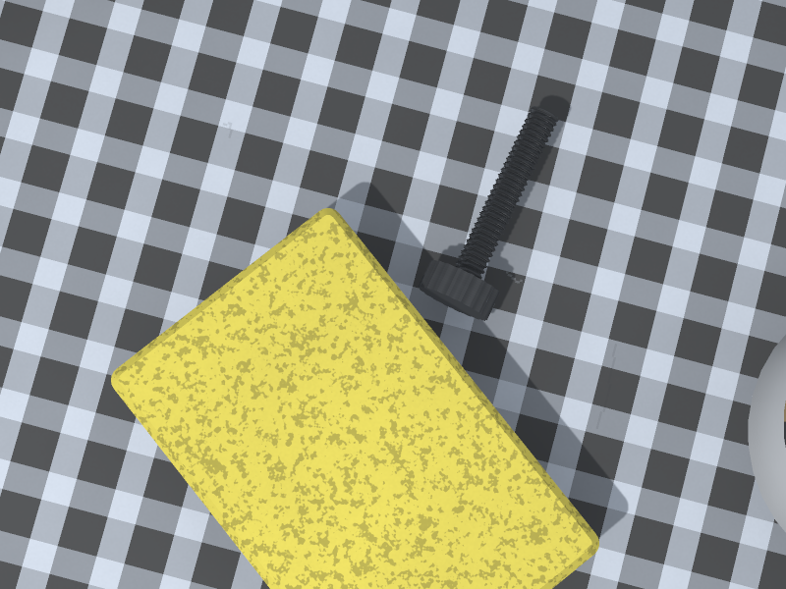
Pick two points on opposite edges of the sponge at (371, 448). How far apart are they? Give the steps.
Actual span ≈ 6.8 cm
Edges: (242, 552), (466, 373)
Span in pixels = sqrt((466 - 242)^2 + (552 - 373)^2) = 287 px
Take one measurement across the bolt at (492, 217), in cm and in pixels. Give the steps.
Actual span ≈ 5.6 cm
Edges: (450, 307), (544, 109)
Span in pixels = sqrt((544 - 450)^2 + (307 - 109)^2) = 219 px
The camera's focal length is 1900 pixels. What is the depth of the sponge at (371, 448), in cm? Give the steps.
Distance from the camera = focal length * actual span / span in pixels = 1900 * 6.8 / 287 = 45.0 cm
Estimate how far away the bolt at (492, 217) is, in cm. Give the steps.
Distance from the camera = focal length * actual span / span in pixels = 1900 * 5.6 / 219 = 48.6 cm
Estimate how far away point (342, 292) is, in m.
0.457
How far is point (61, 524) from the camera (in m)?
0.475
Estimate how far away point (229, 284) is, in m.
0.458
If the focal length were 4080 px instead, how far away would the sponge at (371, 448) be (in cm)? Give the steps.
Distance from the camera = focal length * actual span / span in pixels = 4080 * 6.8 / 287 = 96.7 cm
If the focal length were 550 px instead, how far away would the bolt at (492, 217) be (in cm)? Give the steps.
Distance from the camera = focal length * actual span / span in pixels = 550 * 5.6 / 219 = 14.1 cm
